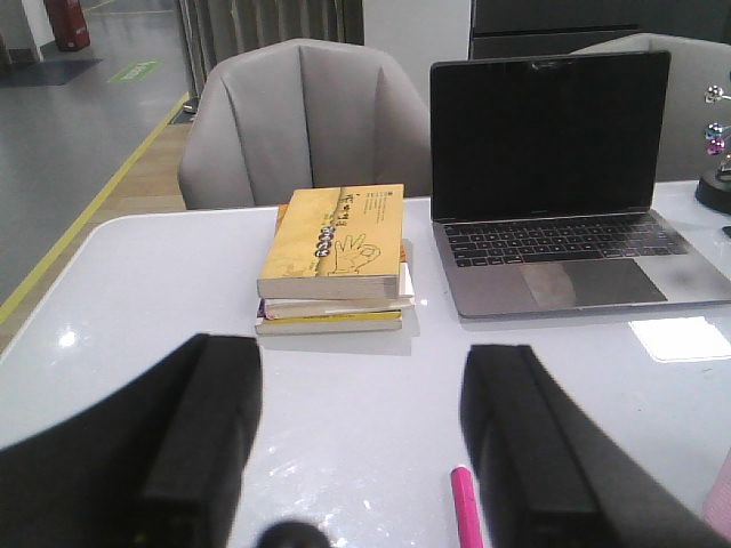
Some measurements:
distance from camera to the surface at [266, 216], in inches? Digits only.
32.0
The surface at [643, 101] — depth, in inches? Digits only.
28.3
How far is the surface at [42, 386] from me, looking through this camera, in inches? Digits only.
21.2
